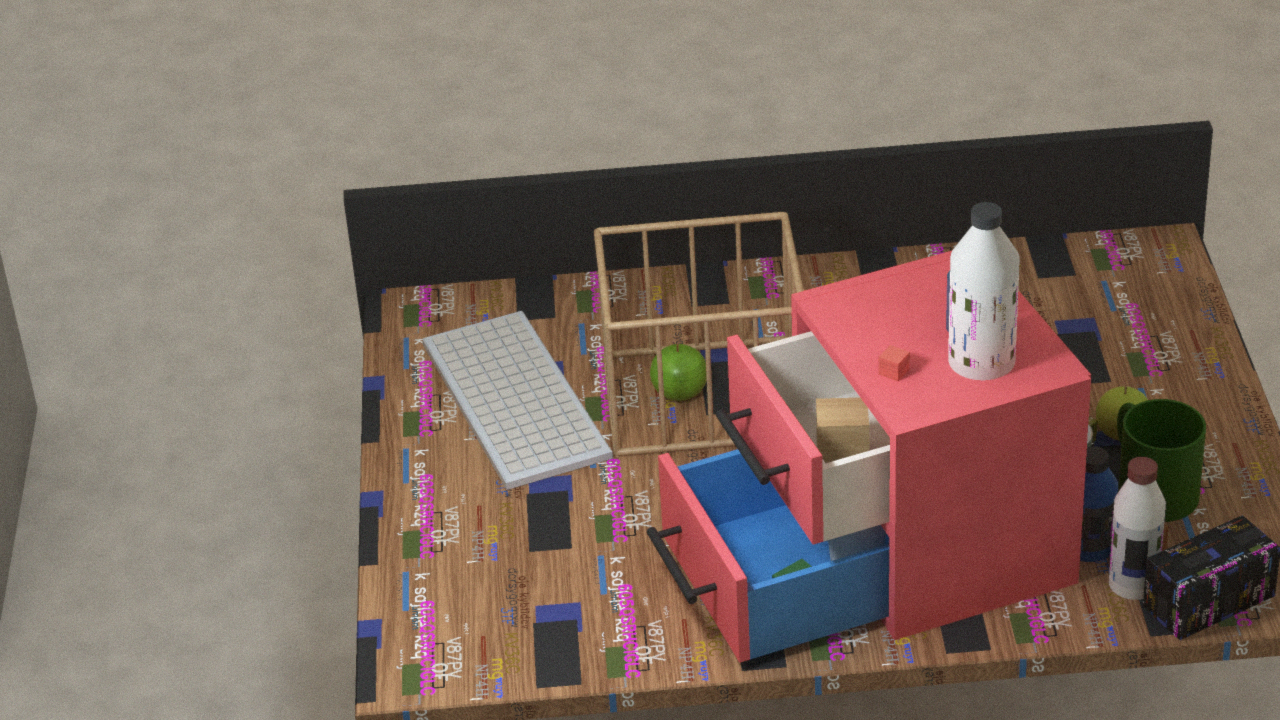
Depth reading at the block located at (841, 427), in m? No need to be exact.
2.8

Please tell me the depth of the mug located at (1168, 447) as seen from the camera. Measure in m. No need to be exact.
3.1

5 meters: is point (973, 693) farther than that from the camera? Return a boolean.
false

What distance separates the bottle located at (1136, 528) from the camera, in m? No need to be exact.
2.9

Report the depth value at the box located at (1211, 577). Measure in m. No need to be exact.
2.8

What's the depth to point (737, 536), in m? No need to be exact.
3.0

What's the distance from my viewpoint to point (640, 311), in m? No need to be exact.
3.4

